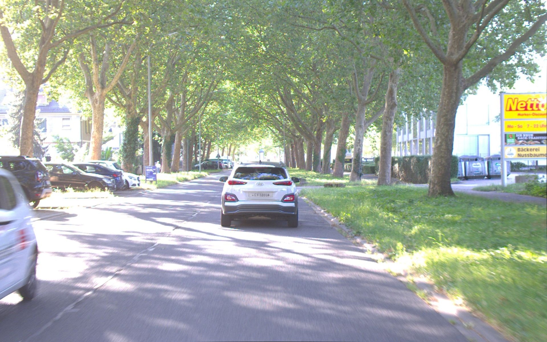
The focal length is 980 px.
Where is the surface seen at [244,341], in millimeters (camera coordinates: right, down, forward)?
(-232, 1473, 8355)

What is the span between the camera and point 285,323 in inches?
359

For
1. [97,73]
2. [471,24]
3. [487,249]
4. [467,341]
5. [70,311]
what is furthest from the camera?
[97,73]

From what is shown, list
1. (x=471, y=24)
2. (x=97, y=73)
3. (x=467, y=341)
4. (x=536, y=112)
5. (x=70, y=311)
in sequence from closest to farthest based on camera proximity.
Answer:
(x=467, y=341) < (x=70, y=311) < (x=471, y=24) < (x=536, y=112) < (x=97, y=73)

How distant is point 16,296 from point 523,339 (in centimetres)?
477

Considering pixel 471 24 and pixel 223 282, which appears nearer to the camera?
pixel 223 282

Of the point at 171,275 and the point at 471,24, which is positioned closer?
the point at 171,275

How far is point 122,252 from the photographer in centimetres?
1653

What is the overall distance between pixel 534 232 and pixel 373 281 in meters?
5.71

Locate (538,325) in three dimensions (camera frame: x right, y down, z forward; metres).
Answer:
(2.18, 1.28, 7.98)

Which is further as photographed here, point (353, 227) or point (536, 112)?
point (536, 112)

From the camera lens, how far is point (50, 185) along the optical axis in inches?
1164

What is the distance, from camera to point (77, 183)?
4266 cm

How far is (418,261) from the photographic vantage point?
14648 millimetres

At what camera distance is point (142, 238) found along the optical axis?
19459 millimetres

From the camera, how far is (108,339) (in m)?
8.40

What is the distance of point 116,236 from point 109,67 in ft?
125

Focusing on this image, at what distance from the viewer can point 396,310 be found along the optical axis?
10.2 meters

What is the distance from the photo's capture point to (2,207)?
945 centimetres

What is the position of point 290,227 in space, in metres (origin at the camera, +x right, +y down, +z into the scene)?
(0.44, 1.40, 22.90)

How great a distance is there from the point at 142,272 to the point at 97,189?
98.2 feet

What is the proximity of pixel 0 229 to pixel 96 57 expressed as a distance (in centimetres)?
4482

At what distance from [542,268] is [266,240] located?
7.93 m
